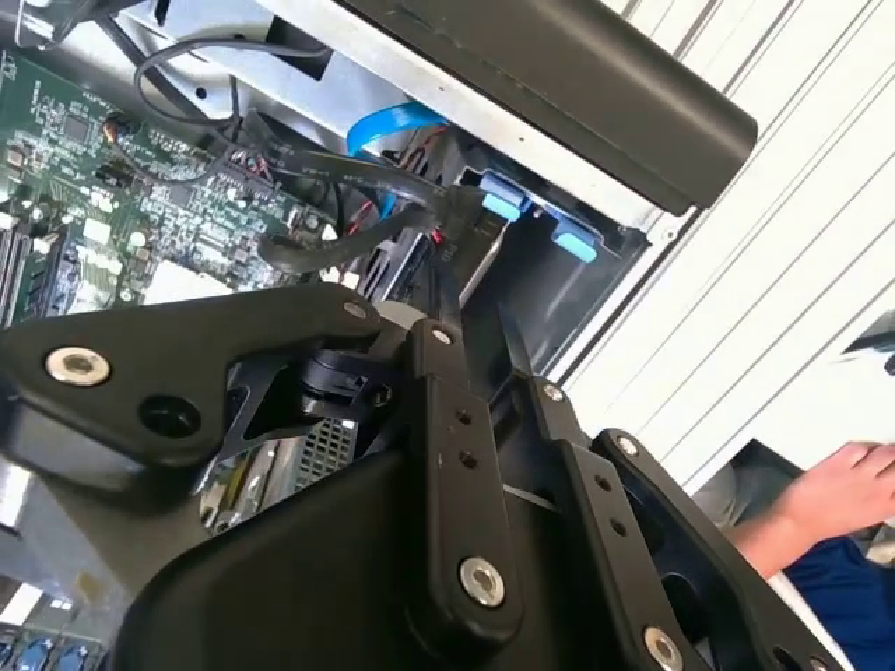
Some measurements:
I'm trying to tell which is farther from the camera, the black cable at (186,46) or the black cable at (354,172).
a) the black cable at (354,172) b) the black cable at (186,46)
b)
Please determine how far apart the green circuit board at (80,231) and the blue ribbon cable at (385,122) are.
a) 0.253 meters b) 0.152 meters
a)
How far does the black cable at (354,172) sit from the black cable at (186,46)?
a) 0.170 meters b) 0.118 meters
b)
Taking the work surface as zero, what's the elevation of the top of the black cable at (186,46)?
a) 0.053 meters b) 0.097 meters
b)
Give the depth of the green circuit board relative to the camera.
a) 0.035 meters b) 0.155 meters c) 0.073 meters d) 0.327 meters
d)
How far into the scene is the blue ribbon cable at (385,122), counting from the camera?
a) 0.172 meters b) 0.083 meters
a)
